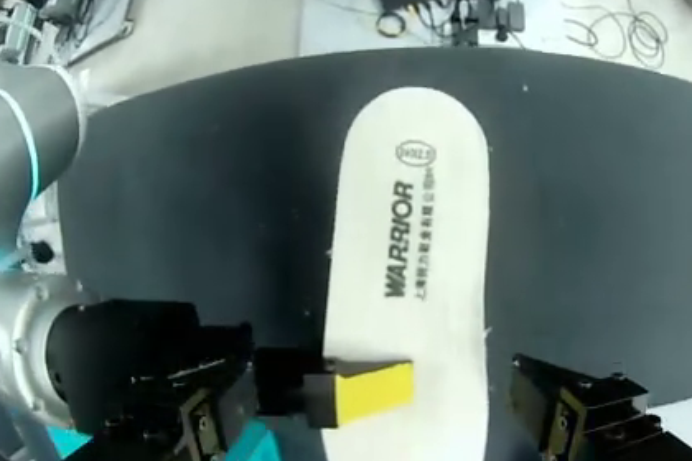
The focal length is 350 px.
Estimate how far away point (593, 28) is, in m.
0.843
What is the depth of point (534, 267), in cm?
28.7
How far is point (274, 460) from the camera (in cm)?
37.1
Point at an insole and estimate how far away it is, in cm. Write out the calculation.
Position in the image: (406, 298)
Endpoints: (326, 310), (482, 311)
Size in the image = sqrt((482 - 326)^2 + (311 - 310)^2) = 156 px
Physical size: about 7.0 cm
Depth = focal length * physical size / size in the image = 350 * 7.0 / 156 = 15.7 cm
